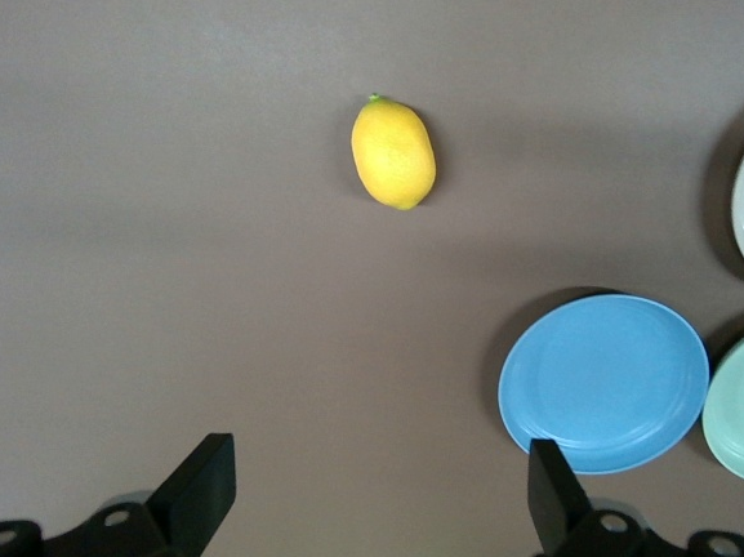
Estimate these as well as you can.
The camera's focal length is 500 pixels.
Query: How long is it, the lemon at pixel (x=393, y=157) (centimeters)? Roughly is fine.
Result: 9cm
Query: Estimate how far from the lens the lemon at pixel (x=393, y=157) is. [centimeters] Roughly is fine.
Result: 38cm
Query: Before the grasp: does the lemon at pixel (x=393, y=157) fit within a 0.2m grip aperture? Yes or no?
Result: yes
